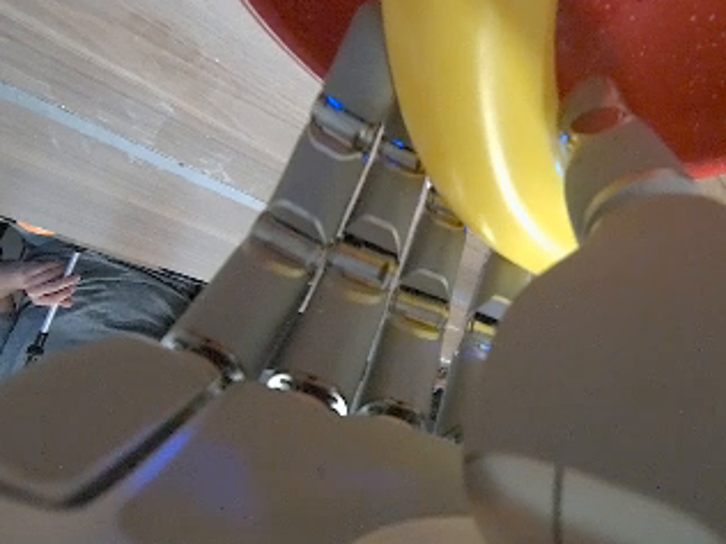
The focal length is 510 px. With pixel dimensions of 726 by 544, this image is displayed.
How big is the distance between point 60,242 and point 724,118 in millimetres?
1498

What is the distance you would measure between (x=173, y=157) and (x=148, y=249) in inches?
8.71

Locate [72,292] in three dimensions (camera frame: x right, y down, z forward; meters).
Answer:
(-0.671, 0.052, 1.433)

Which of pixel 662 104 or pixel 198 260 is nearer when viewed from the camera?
pixel 662 104

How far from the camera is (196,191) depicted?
0.388 meters

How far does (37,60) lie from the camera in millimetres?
285

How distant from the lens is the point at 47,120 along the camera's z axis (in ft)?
1.118

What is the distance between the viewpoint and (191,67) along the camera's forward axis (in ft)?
0.845

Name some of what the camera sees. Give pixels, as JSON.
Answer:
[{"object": "banana", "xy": [474, 81]}]

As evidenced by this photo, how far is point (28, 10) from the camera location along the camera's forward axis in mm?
250

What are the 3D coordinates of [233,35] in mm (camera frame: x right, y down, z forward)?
(-48, -88, 229)

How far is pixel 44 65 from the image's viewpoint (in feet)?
0.944

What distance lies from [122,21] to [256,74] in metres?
0.051

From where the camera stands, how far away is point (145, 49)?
0.254 m

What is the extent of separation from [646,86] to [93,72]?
9.93 inches

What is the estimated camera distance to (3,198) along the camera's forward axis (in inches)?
19.28
